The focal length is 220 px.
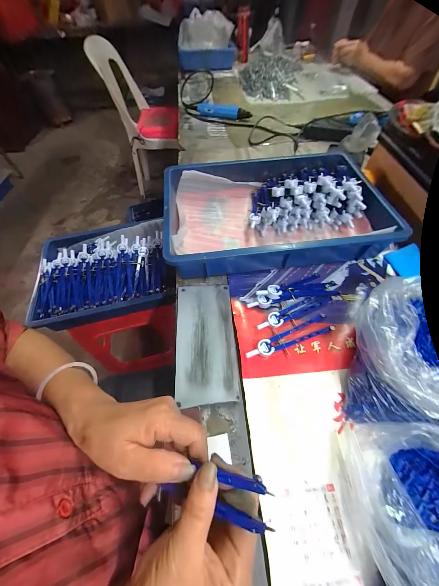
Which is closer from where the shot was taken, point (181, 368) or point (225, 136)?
point (181, 368)

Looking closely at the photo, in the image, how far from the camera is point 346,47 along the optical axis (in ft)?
3.14

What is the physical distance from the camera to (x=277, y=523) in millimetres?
239

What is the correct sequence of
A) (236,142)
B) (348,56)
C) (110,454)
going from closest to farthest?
(110,454) → (236,142) → (348,56)

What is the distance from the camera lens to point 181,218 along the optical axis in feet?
1.60

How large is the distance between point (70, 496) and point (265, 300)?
0.33 metres

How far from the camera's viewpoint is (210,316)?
37.0 cm

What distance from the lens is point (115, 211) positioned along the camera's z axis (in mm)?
1601

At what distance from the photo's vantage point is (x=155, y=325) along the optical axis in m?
0.64

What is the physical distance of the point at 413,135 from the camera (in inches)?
16.46

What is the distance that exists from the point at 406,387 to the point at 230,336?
0.22 m

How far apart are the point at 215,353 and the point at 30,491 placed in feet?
0.75

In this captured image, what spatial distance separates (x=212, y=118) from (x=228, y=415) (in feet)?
3.15

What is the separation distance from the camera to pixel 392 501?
236mm

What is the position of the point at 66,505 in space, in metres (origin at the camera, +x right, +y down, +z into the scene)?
(-0.125, 0.173, 0.176)

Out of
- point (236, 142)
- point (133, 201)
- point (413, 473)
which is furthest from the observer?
point (133, 201)

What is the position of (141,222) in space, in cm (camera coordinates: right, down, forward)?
(-23.7, -21.3, 65.8)

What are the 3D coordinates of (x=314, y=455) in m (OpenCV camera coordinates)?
(0.120, 0.206, 0.275)

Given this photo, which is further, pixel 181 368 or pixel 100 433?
pixel 181 368

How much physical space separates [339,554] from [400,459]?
12.5cm

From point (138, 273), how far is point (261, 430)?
42.9 cm

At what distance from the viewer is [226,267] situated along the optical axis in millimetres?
420

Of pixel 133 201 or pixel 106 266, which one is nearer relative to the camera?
pixel 106 266
